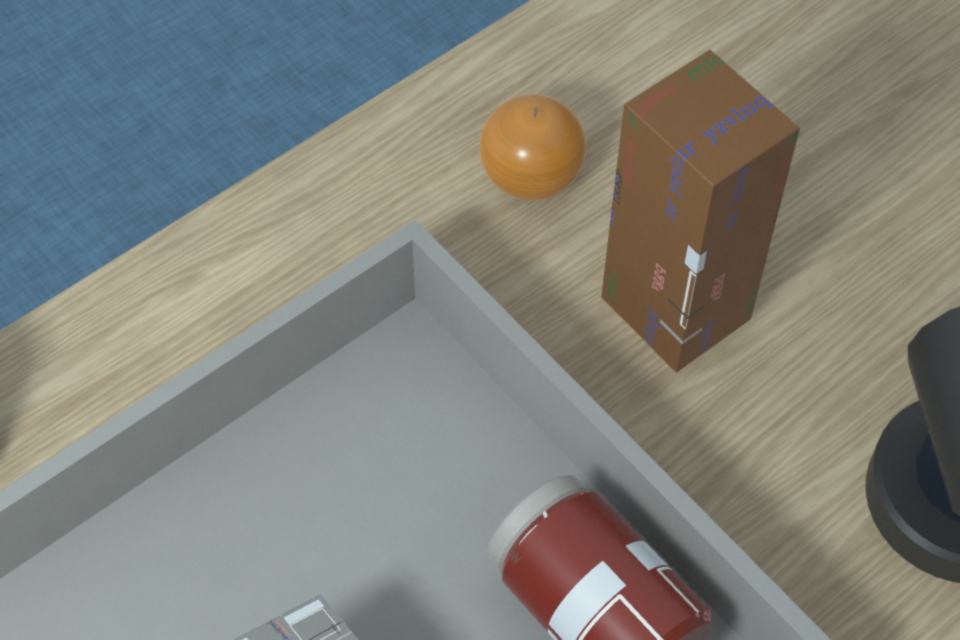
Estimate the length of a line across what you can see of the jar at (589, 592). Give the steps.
Real size ≈ 7.9 cm
Edge pixels: (548, 632), (644, 541)
Size in pixels = sqrt((644 - 548)^2 + (632 - 541)^2) = 132 px
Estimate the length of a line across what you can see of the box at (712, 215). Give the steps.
Real size ≈ 10.6 cm
Edge pixels: (614, 190), (773, 231)
Size in pixels = sqrt((773 - 614)^2 + (231 - 190)^2) = 164 px
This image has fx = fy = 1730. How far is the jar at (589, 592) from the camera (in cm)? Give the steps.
Distance = focal length * real size / size in pixels = 1730 * 7.9 / 132 = 103.5 cm
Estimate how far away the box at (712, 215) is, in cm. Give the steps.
Distance = focal length * real size / size in pixels = 1730 * 10.6 / 164 = 111.8 cm
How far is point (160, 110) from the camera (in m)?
2.335
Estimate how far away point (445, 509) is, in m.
1.130
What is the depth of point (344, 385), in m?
1.180
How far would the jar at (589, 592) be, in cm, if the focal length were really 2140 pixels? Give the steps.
Distance = focal length * real size / size in pixels = 2140 * 7.9 / 132 = 128.1 cm
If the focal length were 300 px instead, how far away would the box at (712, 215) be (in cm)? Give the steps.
Distance = focal length * real size / size in pixels = 300 * 10.6 / 164 = 19.4 cm
